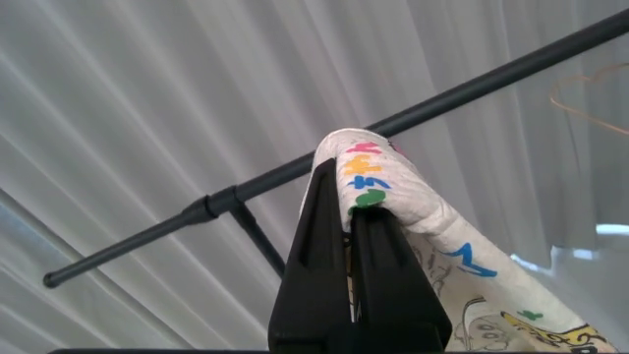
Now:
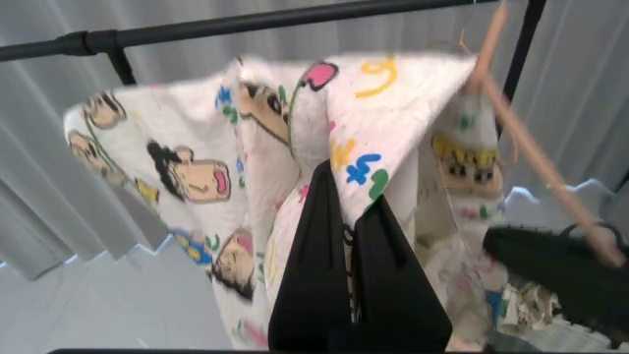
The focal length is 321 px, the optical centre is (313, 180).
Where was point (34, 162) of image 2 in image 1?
[168, 289]
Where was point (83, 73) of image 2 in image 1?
[194, 199]
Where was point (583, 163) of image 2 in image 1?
out of view
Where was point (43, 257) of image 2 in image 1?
out of view
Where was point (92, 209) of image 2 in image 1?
[223, 322]
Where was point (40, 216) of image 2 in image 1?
[181, 337]
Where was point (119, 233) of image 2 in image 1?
[250, 339]
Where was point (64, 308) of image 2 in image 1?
out of view
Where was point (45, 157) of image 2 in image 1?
[176, 282]
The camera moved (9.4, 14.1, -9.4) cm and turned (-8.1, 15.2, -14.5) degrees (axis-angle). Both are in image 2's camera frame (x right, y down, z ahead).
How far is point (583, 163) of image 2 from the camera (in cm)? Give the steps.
Same point in image 1: out of view, so can't triangulate
Depth by eye ≈ 157.7 cm
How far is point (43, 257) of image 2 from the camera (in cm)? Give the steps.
Same point in image 1: out of view, so can't triangulate
Depth by eye ≈ 153.1 cm
